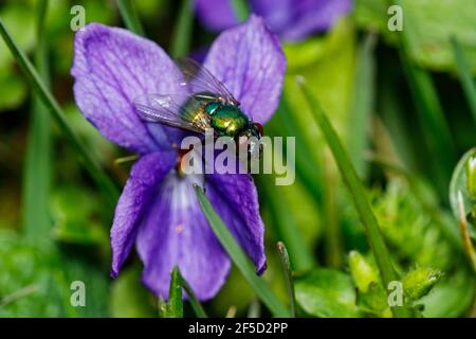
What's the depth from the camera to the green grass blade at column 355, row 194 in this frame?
3.6 in
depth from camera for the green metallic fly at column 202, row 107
3.6 in
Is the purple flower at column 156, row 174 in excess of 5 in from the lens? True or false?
False
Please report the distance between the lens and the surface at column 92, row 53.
3.6 in
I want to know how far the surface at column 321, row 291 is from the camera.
3.8 in
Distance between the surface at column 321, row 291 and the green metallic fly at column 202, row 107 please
0.7 in
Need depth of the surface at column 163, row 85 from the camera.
3.7 in
